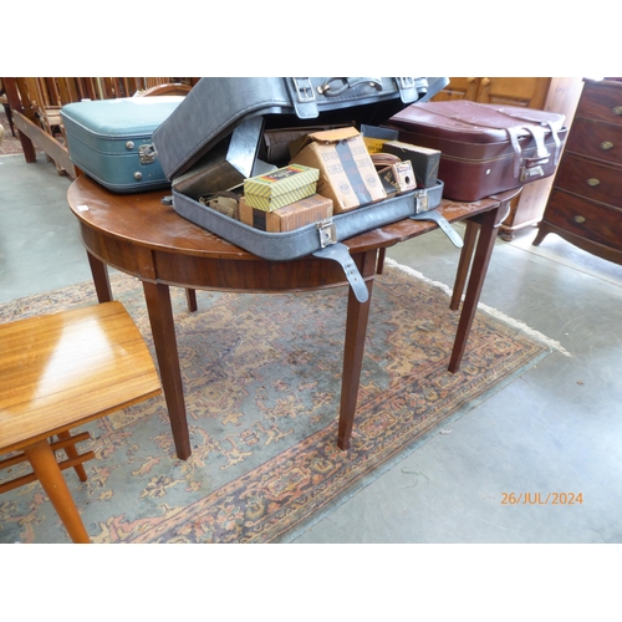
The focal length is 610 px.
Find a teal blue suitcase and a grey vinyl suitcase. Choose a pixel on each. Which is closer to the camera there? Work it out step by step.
Teal blue suitcase: at (118, 141), depth ≈ 164.9 cm
Grey vinyl suitcase: at (235, 152), depth ≈ 145.2 cm
Compare the depths: 145.2 < 164.9
Closer: grey vinyl suitcase
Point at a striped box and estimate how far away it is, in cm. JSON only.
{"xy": [280, 187], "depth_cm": 137.7}
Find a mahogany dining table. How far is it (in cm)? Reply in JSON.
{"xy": [243, 271], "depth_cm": 150.8}
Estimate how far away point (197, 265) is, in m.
1.506
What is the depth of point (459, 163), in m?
1.791
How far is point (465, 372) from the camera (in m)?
2.398
